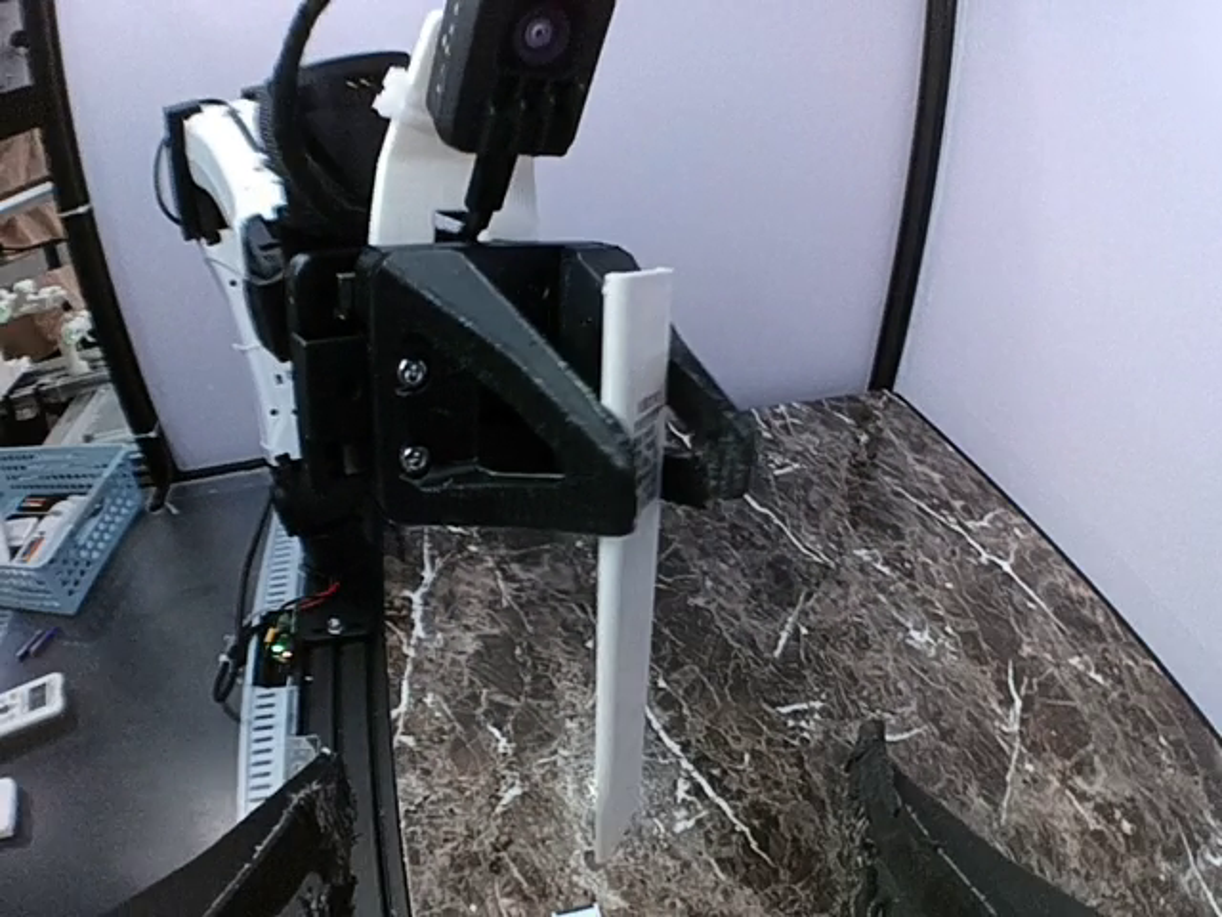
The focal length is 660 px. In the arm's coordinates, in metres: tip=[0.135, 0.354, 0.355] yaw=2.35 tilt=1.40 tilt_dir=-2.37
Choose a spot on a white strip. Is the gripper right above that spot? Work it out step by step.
White strip: pixel (634, 300)
Where the gripper would land: below the image
Offset right in the image ≈ 0.007 m
Offset up in the image ≈ 0.062 m
Image right, in the arm's axes = (cos(yaw), sin(yaw)) = (cos(2.35), sin(2.35)) = (-0.703, 0.711)
Image up, in the arm's axes = (-sin(yaw), cos(yaw)) = (-0.711, -0.703)
Move = offset right · image right + offset up · image up = 0.007 · (-0.703, 0.711) + 0.062 · (-0.711, -0.703) = (-0.049, -0.039) m
Target = tip + move = (0.135, 0.354) + (-0.049, -0.039) = (0.086, 0.315) m
Length of the move = √((-0.049)² + (-0.039)²) = 0.063 m
Lined up (within 0.02 m)? 0.063 ≥ 0.02, so no
